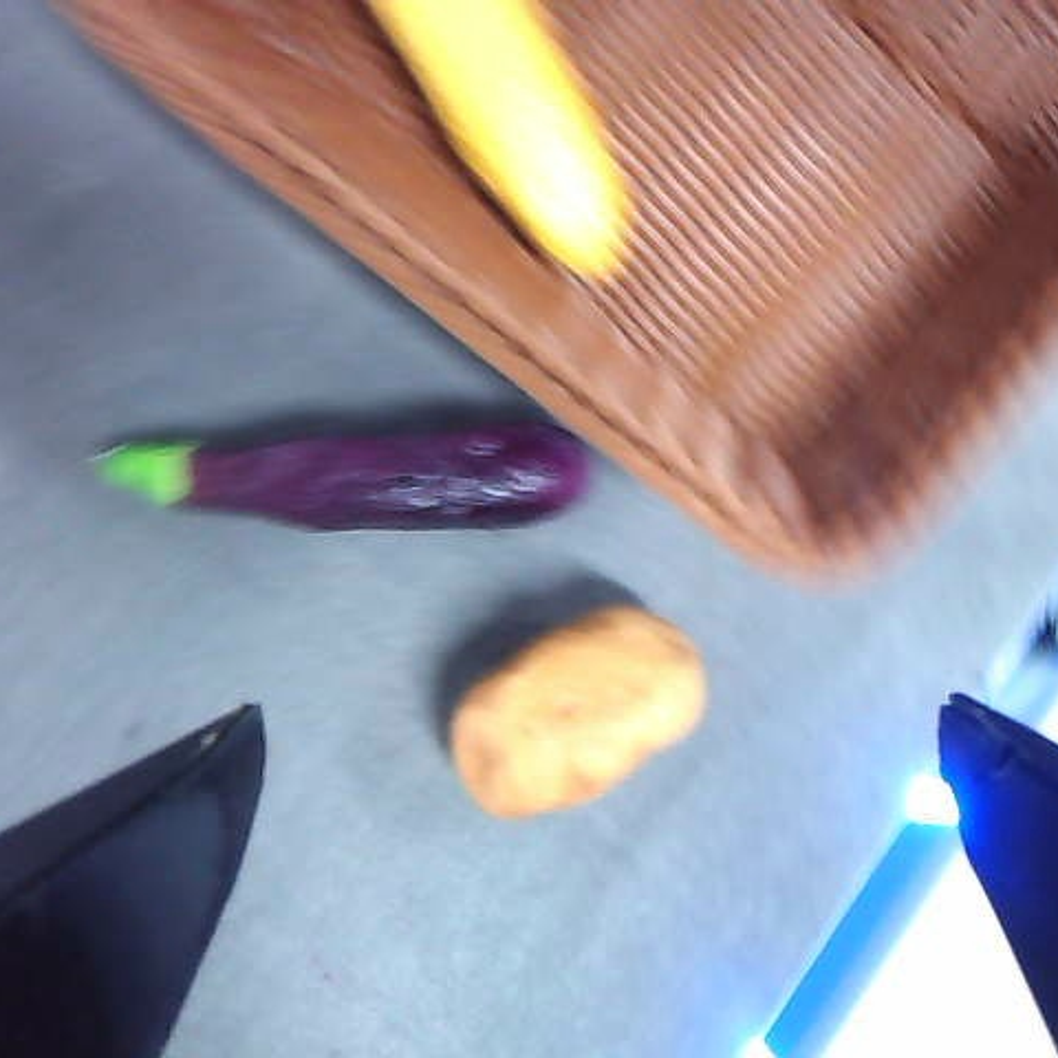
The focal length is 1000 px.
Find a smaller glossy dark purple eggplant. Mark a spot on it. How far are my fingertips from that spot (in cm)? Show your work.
Where the fingertips would meet: pixel (604, 732), depth ~ 13.3 cm
Smaller glossy dark purple eggplant: pixel (497, 474), depth ~ 35.5 cm
Ahead = object depth - fingertip depth = 35.5 - 13.3 = 22.2 cm
Right of the fingertips ~ -3.8 cm
Down from the fingertips ~ -4.7 cm
Distance = sqrt(ahead**2 + right**2 + down**2) = sqrt(22.2**2 + (-3.8)**2 + (-4.7)**2) = 23.0 cm
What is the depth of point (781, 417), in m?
0.39
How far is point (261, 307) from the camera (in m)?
0.39
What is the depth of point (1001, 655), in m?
0.42
